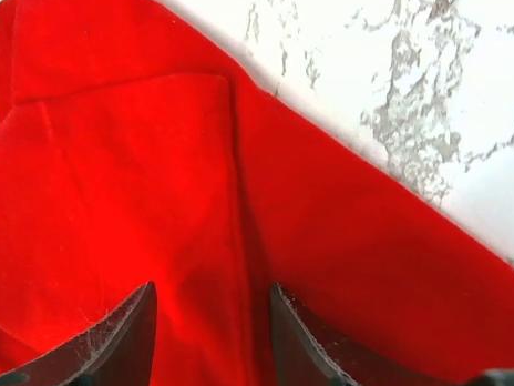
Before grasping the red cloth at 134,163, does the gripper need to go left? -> Yes
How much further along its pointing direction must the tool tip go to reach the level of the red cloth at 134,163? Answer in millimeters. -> Around 50 mm forward.
